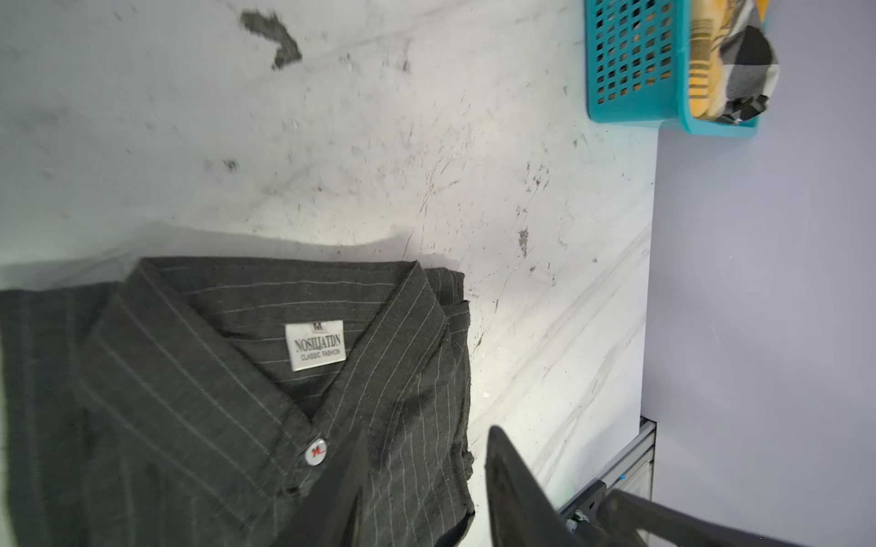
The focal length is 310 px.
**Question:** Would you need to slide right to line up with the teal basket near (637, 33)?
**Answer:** yes

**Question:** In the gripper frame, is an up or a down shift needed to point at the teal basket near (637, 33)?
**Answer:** up

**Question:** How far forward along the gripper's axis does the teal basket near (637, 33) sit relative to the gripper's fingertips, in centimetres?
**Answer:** 30.6

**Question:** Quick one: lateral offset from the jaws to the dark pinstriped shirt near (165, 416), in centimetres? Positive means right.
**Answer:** -10.8

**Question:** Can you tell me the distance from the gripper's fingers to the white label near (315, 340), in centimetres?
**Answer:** 9.7

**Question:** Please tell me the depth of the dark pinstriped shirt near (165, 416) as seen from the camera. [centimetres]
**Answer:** 12.6

